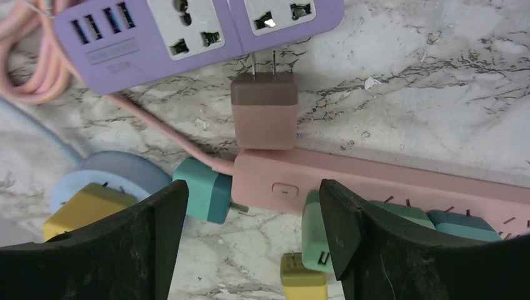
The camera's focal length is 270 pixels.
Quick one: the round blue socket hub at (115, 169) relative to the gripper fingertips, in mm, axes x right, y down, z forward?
(-110, -5, 58)

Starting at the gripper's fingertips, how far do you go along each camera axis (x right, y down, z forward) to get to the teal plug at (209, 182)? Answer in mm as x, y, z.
(-36, 4, 51)

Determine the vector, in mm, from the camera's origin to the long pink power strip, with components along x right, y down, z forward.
(7, 16, 186)

